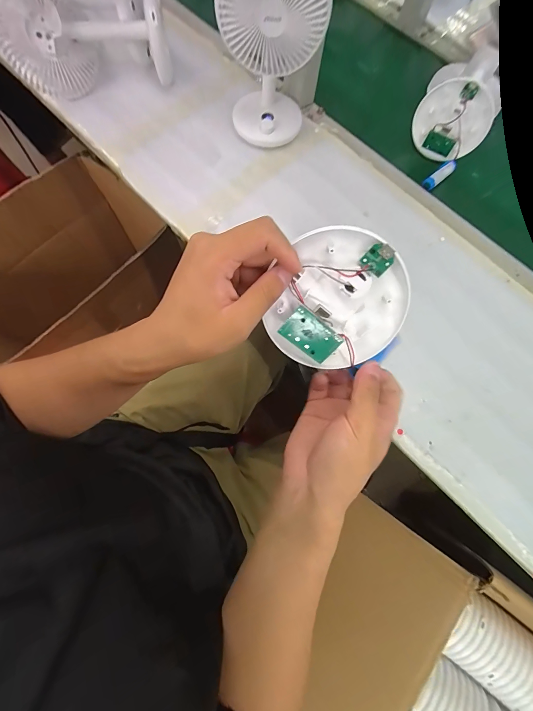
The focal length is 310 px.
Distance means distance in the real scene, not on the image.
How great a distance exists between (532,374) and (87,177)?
108.4 cm

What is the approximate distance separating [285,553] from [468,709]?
484 millimetres

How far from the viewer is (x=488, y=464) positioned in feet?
1.24

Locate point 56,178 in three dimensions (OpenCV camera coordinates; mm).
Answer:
(-557, -467, 831)

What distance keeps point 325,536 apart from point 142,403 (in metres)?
0.37

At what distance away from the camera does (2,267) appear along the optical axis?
2.902 feet

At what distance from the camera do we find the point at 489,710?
18.03 inches

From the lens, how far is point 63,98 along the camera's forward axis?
1.713 ft

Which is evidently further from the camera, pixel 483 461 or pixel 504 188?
pixel 504 188

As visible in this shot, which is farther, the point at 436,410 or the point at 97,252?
the point at 97,252

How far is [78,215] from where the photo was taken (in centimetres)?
93.3

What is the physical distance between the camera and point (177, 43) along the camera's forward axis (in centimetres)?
59.6

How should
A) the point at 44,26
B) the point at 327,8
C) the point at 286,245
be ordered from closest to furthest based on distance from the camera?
the point at 286,245 → the point at 327,8 → the point at 44,26

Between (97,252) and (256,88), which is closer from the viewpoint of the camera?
(256,88)

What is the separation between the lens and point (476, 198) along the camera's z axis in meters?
0.55

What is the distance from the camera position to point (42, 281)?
97.5 centimetres

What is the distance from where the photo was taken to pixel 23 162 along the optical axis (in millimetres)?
1329

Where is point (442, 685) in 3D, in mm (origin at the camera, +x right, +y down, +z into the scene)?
(258, 485, 461)

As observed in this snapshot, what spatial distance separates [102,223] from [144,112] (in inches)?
20.15

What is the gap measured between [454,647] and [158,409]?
0.57 meters

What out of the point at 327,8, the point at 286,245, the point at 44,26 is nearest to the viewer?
the point at 286,245

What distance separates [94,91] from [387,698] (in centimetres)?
94.9

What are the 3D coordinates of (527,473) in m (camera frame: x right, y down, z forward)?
(0.314, 0.141, 0.377)
